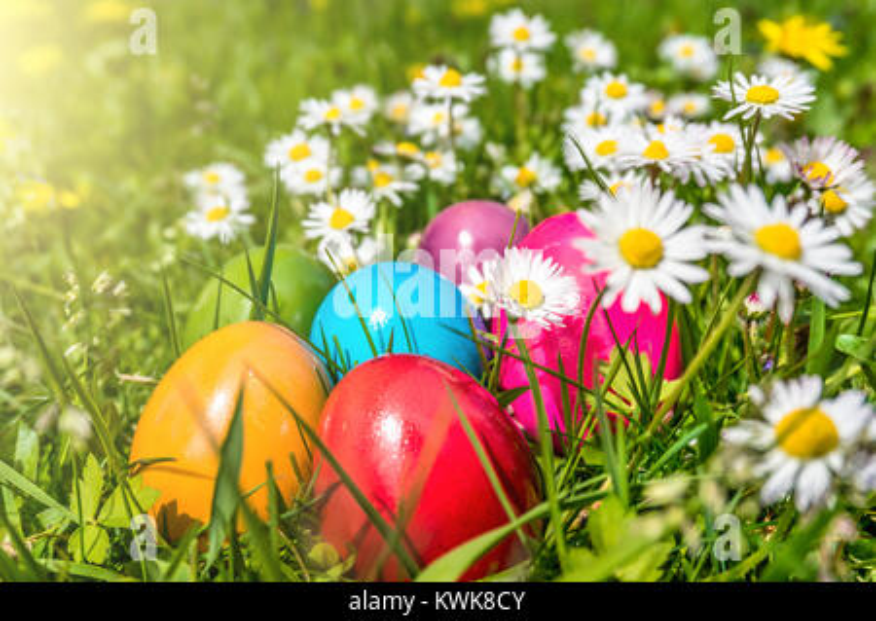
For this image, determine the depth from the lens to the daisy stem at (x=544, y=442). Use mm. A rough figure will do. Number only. 233
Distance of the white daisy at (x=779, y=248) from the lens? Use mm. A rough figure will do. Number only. 209
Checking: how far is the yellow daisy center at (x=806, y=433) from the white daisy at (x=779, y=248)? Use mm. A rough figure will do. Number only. 34
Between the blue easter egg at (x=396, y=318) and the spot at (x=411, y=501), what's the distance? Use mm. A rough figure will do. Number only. 75
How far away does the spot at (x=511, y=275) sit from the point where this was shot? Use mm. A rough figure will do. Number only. 267
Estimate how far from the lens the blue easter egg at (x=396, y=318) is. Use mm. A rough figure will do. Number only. 296
